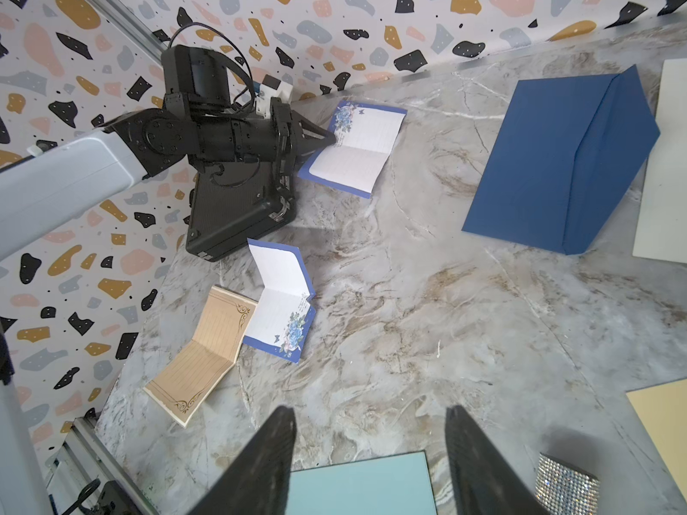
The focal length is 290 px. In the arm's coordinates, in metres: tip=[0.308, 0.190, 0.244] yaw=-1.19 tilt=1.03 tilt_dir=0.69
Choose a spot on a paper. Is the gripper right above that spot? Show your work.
Paper: at (362, 148)
Where the gripper would land: (482, 421)
Error right in the picture ≈ -0.126 m
Error up in the picture ≈ 0.376 m
Picture right, in the arm's axes = (cos(yaw), sin(yaw)) = (cos(-1.19), sin(-1.19)) = (0.372, -0.928)
Picture up, in the arm's axes = (-sin(yaw), cos(yaw)) = (0.928, 0.372)
Move = error right × picture right + error up × picture up = -0.126 × (0.372, -0.928) + 0.376 × (0.928, 0.372) = (0.302, 0.257) m
New position = tip + move = (0.308, 0.190) + (0.302, 0.257) = (0.610, 0.447) m
Length of the move = √(0.302² + 0.257²) = 0.397 m
Lined up (within 0.02 m)? 0.397 ≥ 0.02, so no
